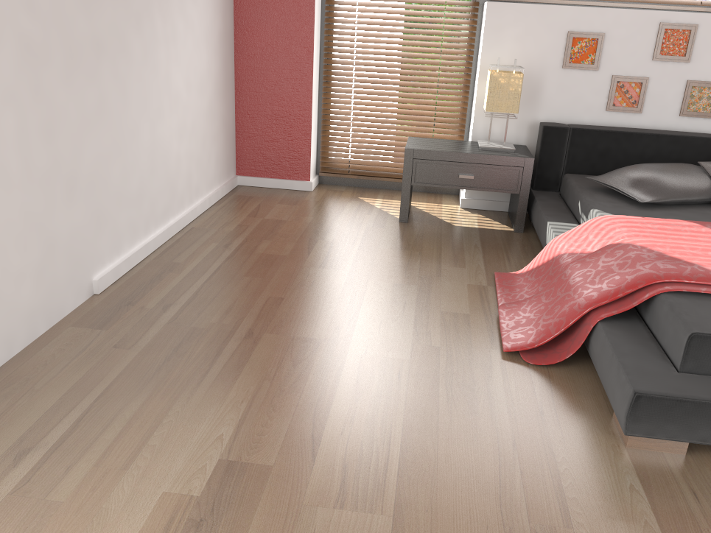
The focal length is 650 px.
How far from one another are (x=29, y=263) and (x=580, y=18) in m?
3.09

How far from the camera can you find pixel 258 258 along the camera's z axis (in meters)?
3.07

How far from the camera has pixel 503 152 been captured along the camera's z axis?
3.62 m

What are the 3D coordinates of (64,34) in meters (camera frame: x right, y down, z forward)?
(-0.99, -0.79, 2.23)

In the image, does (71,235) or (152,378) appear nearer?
(152,378)

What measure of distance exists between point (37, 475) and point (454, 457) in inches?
41.3

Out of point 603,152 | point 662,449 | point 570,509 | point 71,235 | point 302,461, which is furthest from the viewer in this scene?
point 603,152

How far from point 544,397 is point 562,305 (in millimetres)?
417

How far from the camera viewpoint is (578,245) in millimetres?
2711

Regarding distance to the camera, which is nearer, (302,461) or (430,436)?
(302,461)

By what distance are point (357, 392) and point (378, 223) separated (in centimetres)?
180

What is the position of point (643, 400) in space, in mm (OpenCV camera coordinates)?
(768, 357, 1738)

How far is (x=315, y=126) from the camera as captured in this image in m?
4.30

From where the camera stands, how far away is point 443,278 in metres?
2.95

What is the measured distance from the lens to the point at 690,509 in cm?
159

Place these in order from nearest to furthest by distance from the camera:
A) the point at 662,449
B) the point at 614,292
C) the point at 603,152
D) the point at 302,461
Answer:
the point at 302,461, the point at 662,449, the point at 614,292, the point at 603,152

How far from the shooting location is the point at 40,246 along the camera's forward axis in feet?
7.22

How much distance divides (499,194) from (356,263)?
4.58 feet

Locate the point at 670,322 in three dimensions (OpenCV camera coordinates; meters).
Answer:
(0.94, 0.17, 1.96)

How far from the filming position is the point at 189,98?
11.2 feet

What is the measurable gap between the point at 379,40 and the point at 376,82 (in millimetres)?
253

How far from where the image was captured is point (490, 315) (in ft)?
8.54

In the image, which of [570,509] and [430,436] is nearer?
[570,509]
